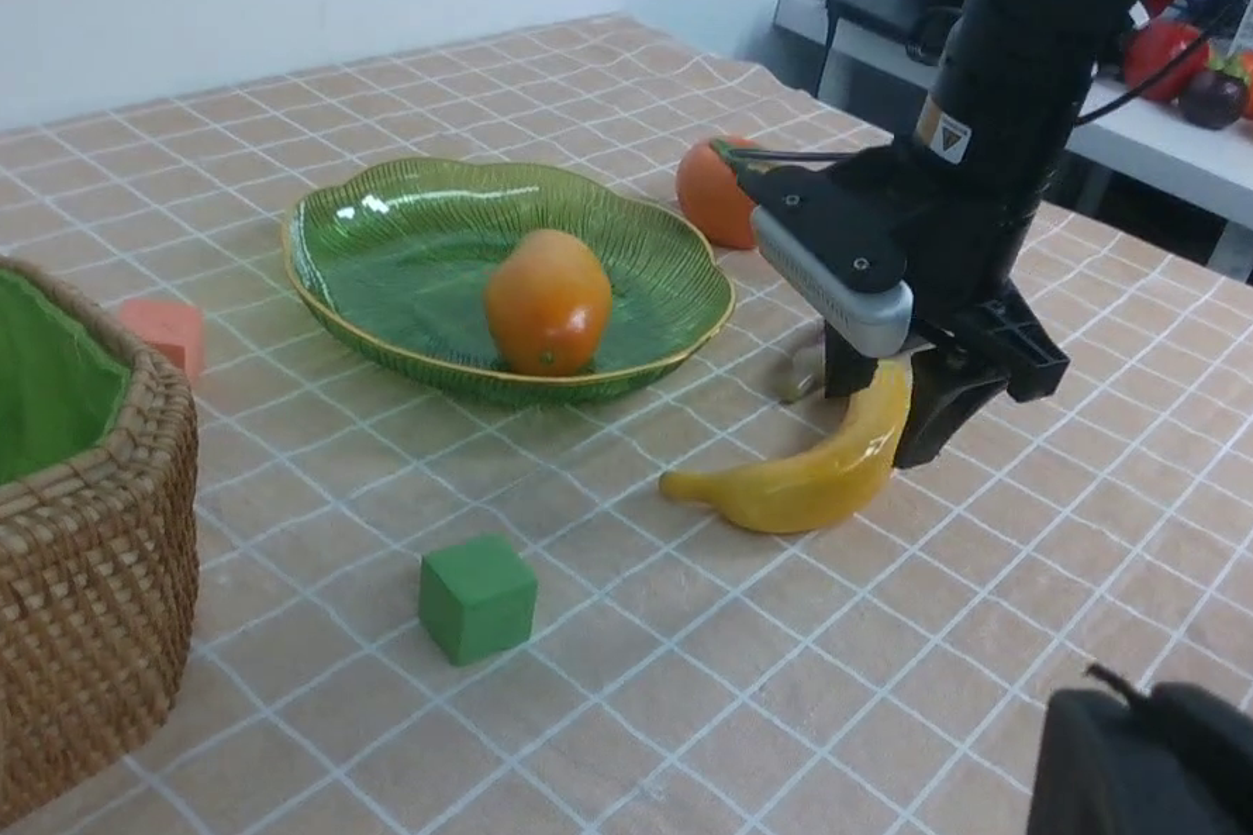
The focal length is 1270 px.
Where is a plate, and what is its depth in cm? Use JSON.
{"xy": [401, 237], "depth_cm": 78.0}
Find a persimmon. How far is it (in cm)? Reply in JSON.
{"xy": [545, 286], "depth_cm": 65.9}
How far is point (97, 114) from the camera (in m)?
0.889
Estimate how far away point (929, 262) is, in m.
0.500
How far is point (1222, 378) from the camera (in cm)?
87.3
